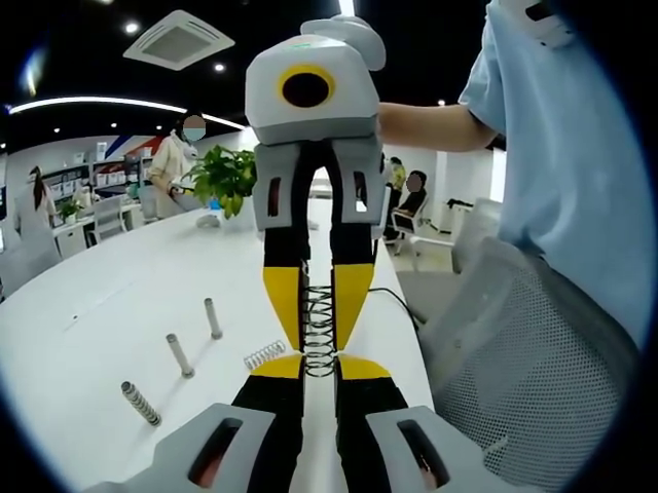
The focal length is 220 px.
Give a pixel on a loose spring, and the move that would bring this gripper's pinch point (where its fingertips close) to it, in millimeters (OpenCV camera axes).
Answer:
(264, 355), offset (-71, 58, 109)

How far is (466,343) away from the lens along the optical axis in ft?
0.671

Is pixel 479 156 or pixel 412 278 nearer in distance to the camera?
pixel 412 278

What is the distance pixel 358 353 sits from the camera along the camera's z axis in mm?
244

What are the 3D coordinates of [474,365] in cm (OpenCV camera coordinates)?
(17.4, 12.7, 18.1)

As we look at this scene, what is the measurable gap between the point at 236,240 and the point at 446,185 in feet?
14.899

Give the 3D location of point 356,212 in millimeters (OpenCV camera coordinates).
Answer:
(18, -23, 114)

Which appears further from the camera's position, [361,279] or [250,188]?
[250,188]

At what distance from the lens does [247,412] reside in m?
0.051

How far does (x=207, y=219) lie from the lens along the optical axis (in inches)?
33.00

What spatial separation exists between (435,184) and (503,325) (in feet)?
15.448

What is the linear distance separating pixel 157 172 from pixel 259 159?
4.862ft

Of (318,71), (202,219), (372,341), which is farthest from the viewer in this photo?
(202,219)

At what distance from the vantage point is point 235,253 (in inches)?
21.89

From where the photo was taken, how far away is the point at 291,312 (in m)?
0.109

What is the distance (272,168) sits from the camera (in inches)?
4.92

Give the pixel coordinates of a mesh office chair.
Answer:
(514,359)

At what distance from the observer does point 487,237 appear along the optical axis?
21.5cm

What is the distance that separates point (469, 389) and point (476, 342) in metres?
0.057
